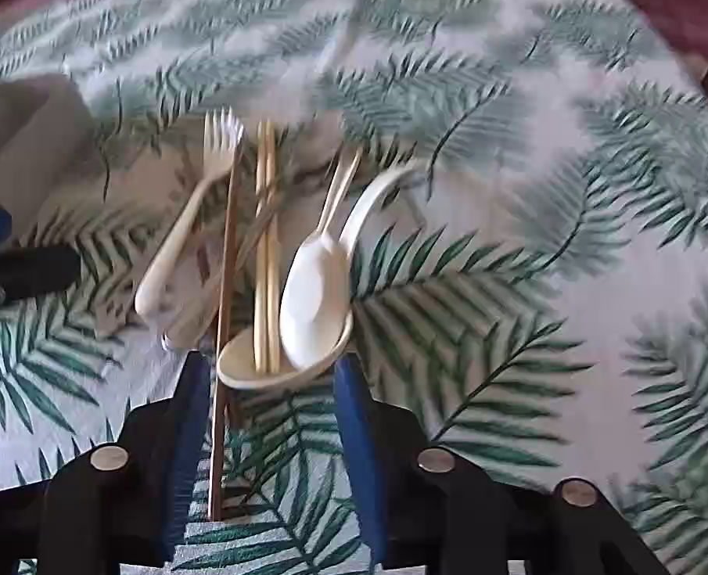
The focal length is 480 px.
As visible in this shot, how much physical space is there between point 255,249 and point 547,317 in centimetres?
15.2

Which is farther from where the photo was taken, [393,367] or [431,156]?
[431,156]

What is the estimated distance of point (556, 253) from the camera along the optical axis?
9.52 inches

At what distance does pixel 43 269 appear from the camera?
5.37 inches

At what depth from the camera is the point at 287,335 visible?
0.675ft

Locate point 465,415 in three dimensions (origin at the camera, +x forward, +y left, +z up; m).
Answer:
(0.194, -0.047, -0.053)

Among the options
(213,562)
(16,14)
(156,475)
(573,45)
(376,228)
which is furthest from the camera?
(16,14)

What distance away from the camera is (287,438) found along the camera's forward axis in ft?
0.62

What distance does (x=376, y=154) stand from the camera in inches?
11.64

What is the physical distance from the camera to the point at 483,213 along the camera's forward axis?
0.26 metres

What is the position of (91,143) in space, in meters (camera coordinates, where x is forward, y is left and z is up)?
(0.329, 0.206, 0.114)

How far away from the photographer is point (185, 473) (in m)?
0.08

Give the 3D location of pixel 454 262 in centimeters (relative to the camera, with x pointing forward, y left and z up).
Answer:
(24.2, -5.1, 1.2)

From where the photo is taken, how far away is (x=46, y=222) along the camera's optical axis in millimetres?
276

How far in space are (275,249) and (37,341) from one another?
14.1 cm

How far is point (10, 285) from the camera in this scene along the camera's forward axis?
12.1 centimetres

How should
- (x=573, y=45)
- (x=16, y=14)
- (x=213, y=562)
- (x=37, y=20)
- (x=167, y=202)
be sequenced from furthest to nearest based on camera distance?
1. (x=16, y=14)
2. (x=37, y=20)
3. (x=573, y=45)
4. (x=167, y=202)
5. (x=213, y=562)

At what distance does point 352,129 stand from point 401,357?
0.563 ft

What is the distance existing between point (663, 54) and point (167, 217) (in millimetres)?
500

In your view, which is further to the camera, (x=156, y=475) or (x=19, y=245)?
(x=19, y=245)

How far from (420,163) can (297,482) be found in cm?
19.8

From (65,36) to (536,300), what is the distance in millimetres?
653

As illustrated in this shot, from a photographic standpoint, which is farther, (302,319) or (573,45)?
(573,45)
